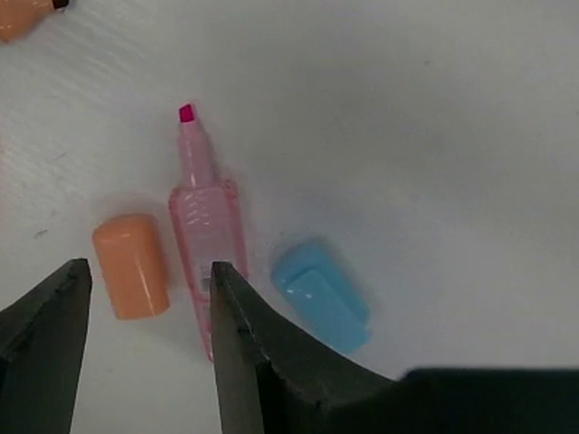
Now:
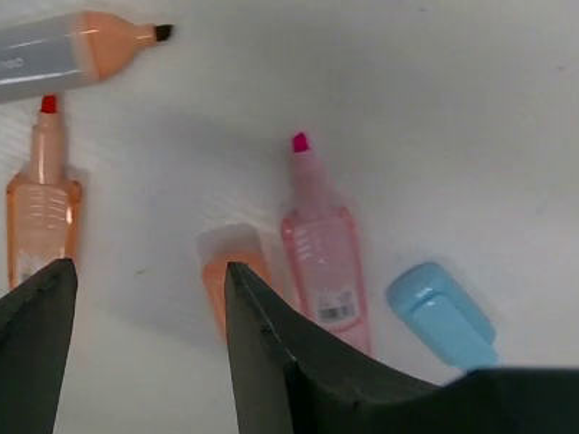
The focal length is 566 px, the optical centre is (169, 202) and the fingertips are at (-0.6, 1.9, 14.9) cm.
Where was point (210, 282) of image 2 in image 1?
[99, 244]
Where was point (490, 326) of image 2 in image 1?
[364, 306]
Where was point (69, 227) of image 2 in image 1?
out of view
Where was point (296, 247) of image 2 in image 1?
[182, 216]
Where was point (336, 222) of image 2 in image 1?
[220, 193]
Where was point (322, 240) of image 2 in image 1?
[206, 211]
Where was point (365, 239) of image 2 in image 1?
[247, 211]
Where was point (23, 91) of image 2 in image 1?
out of view
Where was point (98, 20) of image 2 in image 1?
out of view
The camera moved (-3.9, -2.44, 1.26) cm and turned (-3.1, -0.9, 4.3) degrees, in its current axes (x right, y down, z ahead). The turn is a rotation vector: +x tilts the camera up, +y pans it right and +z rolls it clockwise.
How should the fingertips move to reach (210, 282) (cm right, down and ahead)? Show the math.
In image 1: (99, 244)
Lens distortion: small
Without the rotation = (99, 244) rotated by (3.1, 0.9, -4.3) degrees = (110, 218)
Parallax in x = 110 - 210 = -100 px
Pixels from centre = 110 - 169 = -59 px
Depth = (focal length * move right - pixels from centre * move ahead) / parallax = (566 * (-3.9) - (-59) * 1.26) / (-100) = (-2207.4 - (-74.34)) / (-100) = -2133.06 / (-100) = 21.3 cm
Right of the camera = (x - centre x) * depth / focal length = (210 - 169) * 21.3 / 566 = 1.5 cm
Down from the camera = (y - centre y) * depth / focal length = (282 - 202) * 21.3 / 566 = 3.0 cm
Offset = (right, down, depth) - fingertips = (1.5, 3.0, 21.3) - (-0.6, 1.9, 14.9) = (2.1, 1.1, 6.4) cm
Is that point where the fingertips would close? no
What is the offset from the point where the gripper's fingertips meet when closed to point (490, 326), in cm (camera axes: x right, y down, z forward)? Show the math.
In image 1: (364, 306)
Lens distortion: small
Without the rotation = (364, 306) rotated by (3.1, 0.9, -4.3) degrees = (379, 260)
Parallax in x = 379 - 490 = -111 px
Pixels from centre = 379 - 169 = 210 px
Depth = (focal length * move right - pixels from centre * move ahead) / parallax = (566 * (-3.9) - 210 * 1.26) / (-111) = (-2207.4 - 264.6) / (-111) = -2472 / (-111) = 22.3 cm
Right of the camera: about 12.8 cm
Down from the camera: about 4.9 cm
Offset = (right, down, depth) - fingertips = (12.8, 4.9, 22.3) - (-0.6, 1.9, 14.9) = (13.4, 3.0, 7.4) cm
Is that point where the fingertips would close? no
